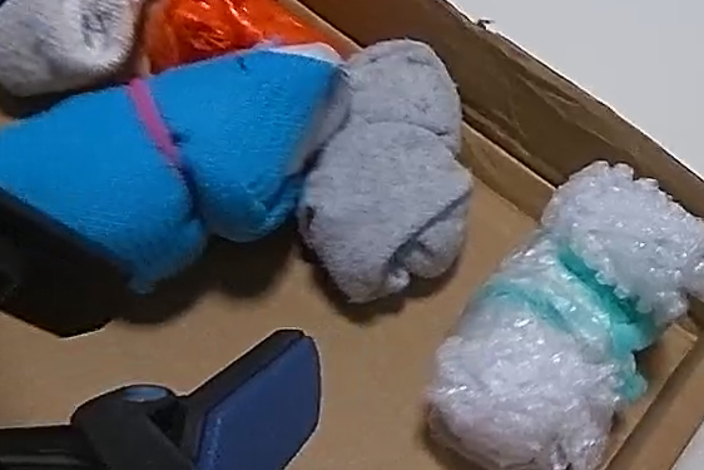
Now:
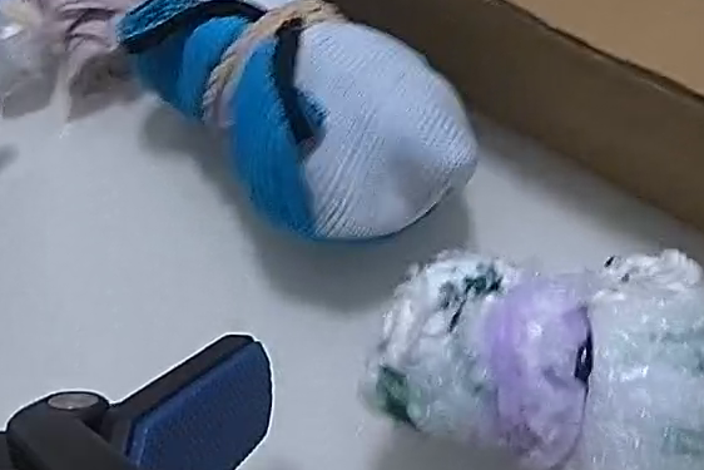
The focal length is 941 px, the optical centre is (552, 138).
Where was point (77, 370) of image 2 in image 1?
out of view
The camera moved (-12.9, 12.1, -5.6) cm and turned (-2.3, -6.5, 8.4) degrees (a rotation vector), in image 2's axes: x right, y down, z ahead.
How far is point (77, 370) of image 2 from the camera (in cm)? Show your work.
In image 1: out of view, so can't triangulate
Depth by eye ≈ 18.2 cm
